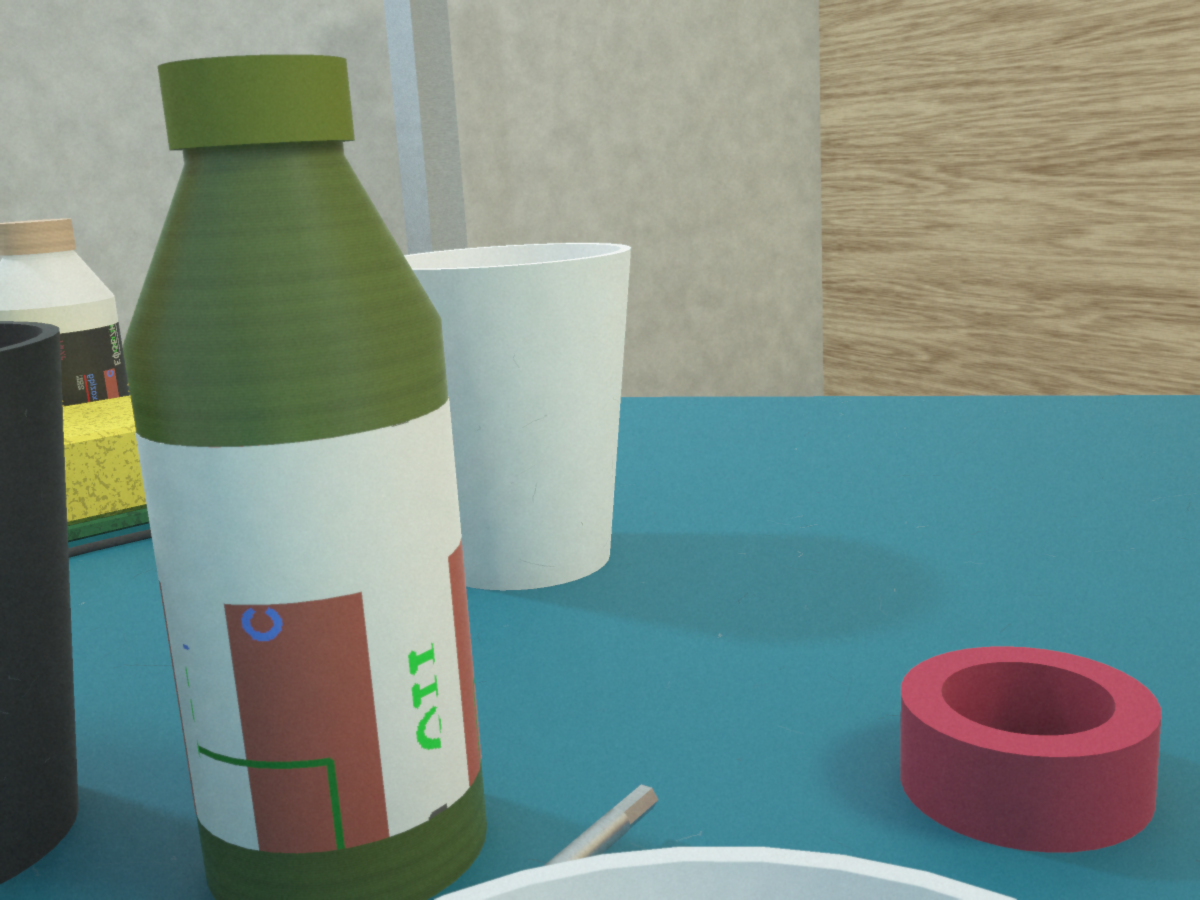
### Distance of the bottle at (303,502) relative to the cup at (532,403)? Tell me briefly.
Just about 156 mm.

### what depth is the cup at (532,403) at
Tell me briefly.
Approximately 337 mm.

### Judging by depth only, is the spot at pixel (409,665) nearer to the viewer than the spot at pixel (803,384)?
Yes

